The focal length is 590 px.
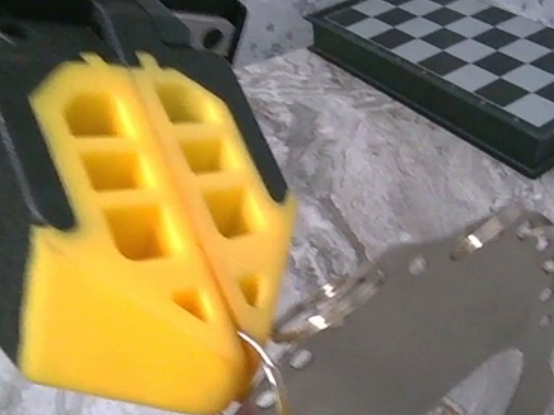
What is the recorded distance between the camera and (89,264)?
0.090 metres

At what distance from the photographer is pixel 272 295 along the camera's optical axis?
10.5 cm

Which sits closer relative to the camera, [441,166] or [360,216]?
[360,216]

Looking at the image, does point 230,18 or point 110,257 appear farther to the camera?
point 230,18

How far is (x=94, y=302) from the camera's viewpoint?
0.299 feet

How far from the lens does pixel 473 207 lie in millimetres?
506

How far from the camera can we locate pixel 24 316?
98 millimetres

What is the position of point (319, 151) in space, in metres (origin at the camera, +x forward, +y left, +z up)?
(0.597, -0.043, 0.055)

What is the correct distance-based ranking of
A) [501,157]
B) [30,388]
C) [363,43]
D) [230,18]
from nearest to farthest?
1. [230,18]
2. [30,388]
3. [501,157]
4. [363,43]

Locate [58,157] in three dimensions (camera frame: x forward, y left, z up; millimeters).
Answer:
(97, 35, 8)

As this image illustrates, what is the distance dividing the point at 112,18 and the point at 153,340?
0.223ft

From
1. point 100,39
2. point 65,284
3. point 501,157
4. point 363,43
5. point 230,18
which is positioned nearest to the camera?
point 65,284

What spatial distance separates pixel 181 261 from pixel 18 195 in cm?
2.7

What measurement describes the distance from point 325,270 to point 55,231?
0.393 metres

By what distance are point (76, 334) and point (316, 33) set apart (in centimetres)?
68.9

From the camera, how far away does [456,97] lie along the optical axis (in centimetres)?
57.0

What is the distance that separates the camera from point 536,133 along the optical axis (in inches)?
19.95

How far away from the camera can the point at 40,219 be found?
0.294 ft

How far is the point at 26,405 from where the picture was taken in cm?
41.4

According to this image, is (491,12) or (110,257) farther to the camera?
(491,12)

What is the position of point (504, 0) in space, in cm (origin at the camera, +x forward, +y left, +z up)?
(82.2, -31.7, 28.7)

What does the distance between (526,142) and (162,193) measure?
480 millimetres
